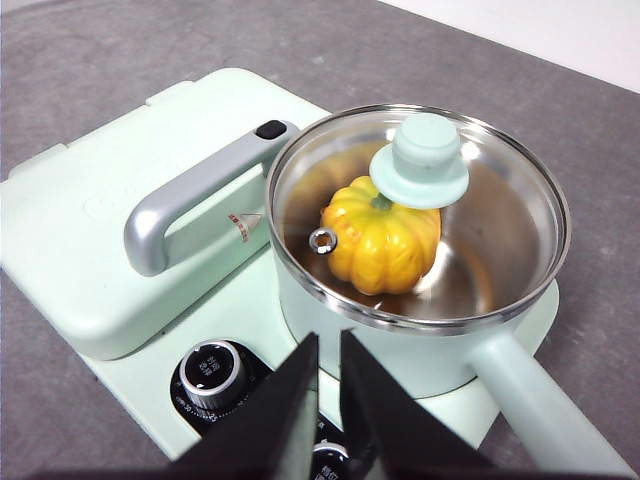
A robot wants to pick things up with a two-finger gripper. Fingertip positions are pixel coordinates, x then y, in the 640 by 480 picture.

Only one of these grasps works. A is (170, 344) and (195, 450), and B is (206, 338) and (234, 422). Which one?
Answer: B

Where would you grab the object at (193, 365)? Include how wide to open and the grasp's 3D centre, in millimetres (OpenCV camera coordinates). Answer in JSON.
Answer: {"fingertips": [[168, 405], [260, 357]], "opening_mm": 56, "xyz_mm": [-65, 82, 261]}

